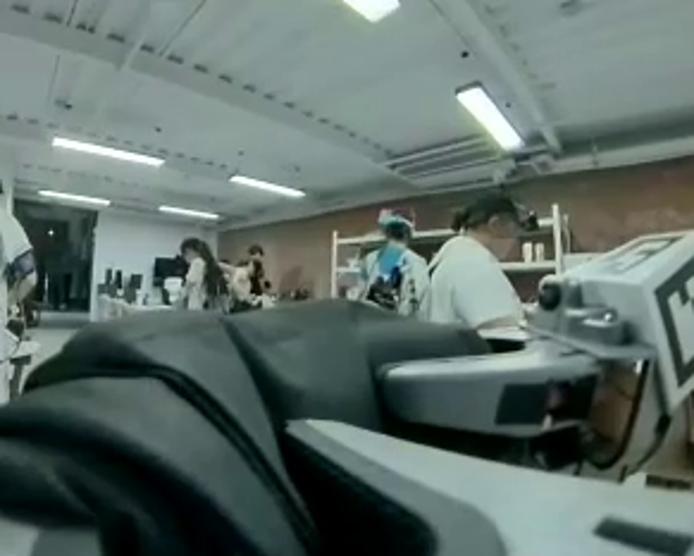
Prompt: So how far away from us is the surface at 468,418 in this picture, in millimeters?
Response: 181

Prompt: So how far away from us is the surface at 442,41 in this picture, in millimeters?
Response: 2283

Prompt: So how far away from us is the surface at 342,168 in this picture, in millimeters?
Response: 4452

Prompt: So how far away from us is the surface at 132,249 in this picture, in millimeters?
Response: 4598

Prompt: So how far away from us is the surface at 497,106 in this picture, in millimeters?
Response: 2540

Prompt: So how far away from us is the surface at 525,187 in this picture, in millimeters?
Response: 4029

